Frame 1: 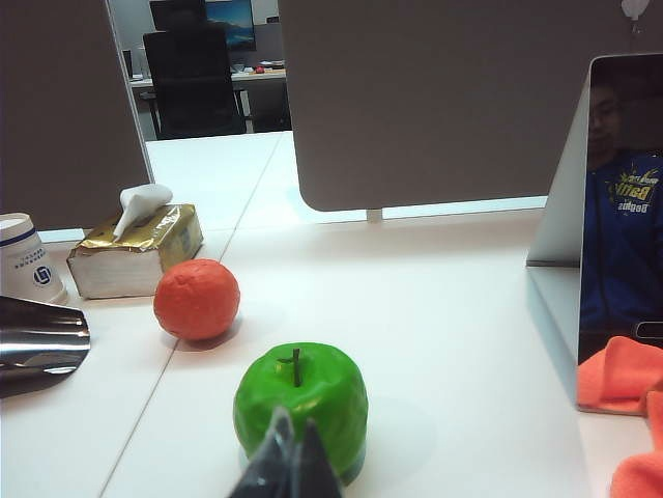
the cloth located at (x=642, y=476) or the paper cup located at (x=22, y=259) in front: cloth
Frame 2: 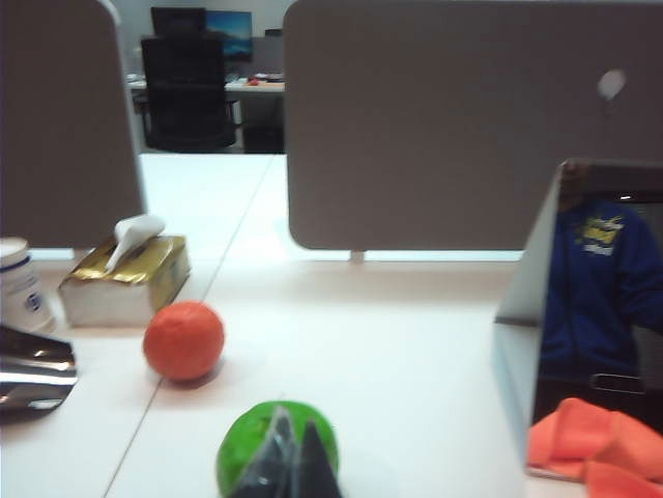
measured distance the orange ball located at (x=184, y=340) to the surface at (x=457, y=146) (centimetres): 41.7
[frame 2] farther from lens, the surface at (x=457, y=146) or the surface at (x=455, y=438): surface at (x=457, y=146)
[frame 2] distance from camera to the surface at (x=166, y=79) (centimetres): 289.8
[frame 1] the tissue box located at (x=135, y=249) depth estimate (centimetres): 48.7
